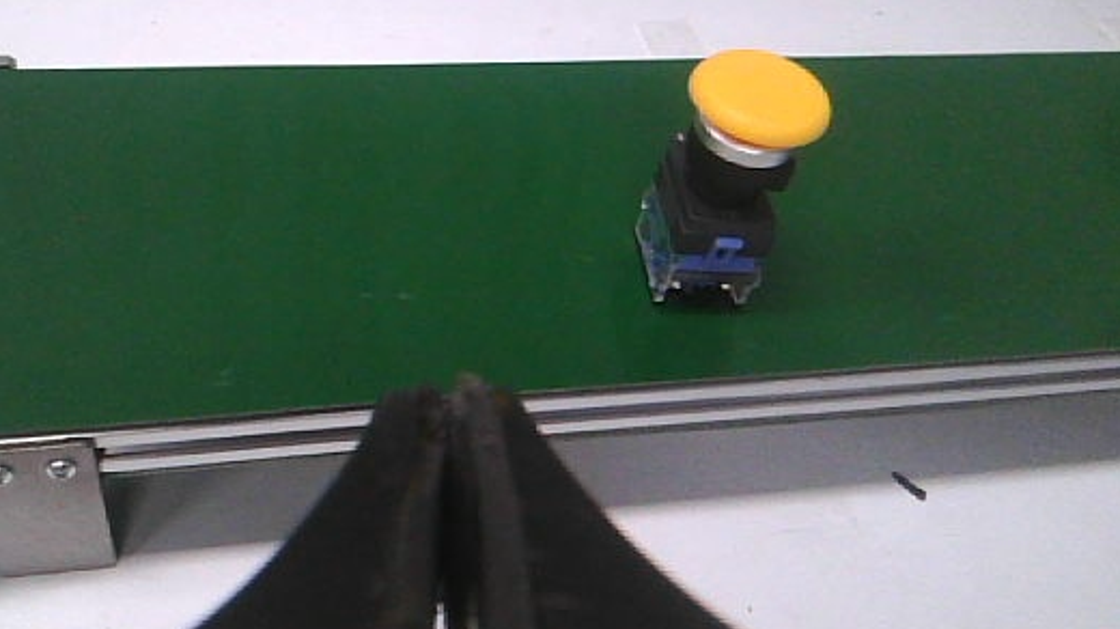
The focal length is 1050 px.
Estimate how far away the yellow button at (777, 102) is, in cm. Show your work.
Physical size ~ 3.9 cm
Edge pixels: (689, 78), (830, 118)
Size in pixels = sqrt((830 - 689)**2 + (118 - 78)**2) = 147 px
Distance from the camera = focal length * physical size / size in pixels = 1050 * 3.9 / 147 = 27.9 cm
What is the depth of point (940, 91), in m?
0.433
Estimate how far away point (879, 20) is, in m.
0.586
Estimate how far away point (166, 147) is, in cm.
35.5
